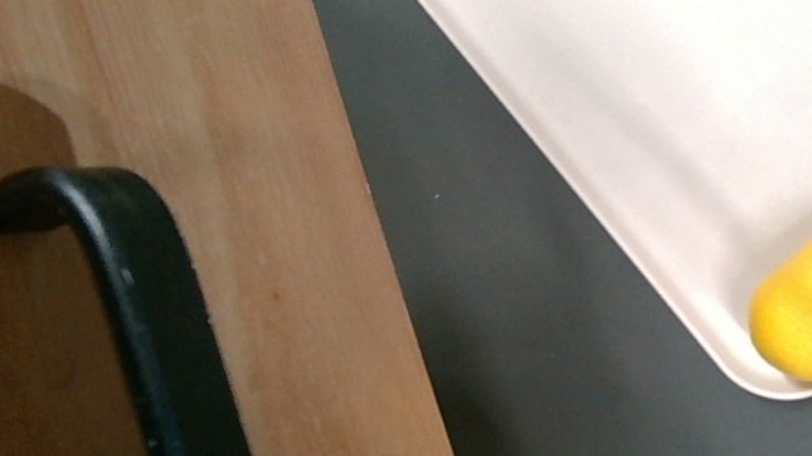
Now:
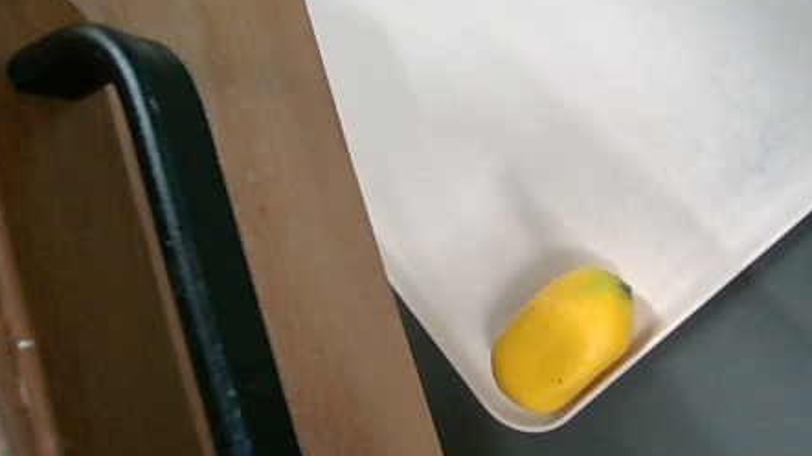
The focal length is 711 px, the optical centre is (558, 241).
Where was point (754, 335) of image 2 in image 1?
out of view
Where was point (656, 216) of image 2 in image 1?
out of view
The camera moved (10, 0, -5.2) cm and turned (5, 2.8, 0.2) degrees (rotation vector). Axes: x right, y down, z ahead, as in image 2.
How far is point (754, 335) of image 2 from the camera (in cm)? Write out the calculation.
Match in image 1: out of view, so can't triangulate
Estimated depth ≈ 34.2 cm
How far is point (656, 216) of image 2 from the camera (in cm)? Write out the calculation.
Match in image 1: out of view, so can't triangulate
Estimated depth ≈ 35.5 cm
